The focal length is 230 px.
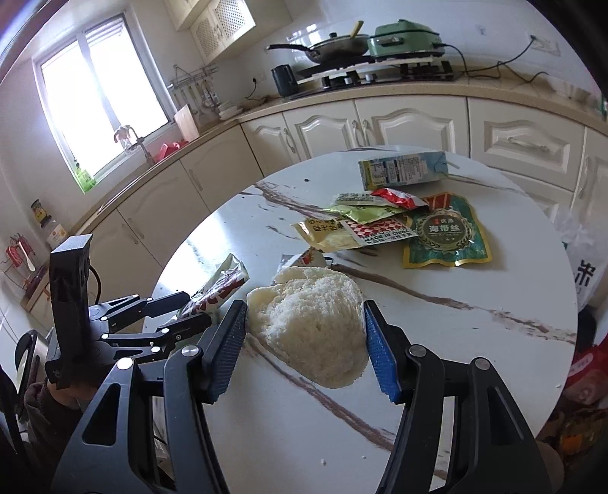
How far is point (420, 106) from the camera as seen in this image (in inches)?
22.96

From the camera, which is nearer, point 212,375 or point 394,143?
point 212,375

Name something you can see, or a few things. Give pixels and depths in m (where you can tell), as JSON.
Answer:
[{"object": "green seaweed pouch", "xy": [445, 236], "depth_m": 0.212}, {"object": "white bun", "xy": [315, 323], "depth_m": 0.103}, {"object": "drink carton", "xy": [405, 171], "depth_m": 0.274}, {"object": "white bag", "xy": [585, 274]}]

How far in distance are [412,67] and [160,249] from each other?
1.574 m

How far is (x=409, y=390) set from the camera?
6.0 centimetres

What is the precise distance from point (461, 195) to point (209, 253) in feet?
1.235

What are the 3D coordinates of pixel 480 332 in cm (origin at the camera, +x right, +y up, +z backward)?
(14.1, -7.0, -13.5)

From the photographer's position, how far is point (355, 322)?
0.349 ft

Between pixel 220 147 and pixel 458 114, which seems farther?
pixel 220 147

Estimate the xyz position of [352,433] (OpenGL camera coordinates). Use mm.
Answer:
(35, -131, -120)

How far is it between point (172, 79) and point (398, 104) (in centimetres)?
173.1

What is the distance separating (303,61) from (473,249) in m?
1.701

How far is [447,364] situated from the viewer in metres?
0.069

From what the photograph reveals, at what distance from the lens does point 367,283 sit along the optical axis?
214mm

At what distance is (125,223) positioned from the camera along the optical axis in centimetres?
97.7

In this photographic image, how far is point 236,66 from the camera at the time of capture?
160.7 cm

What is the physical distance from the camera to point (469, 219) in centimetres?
21.7

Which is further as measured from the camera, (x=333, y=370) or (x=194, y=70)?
(x=194, y=70)
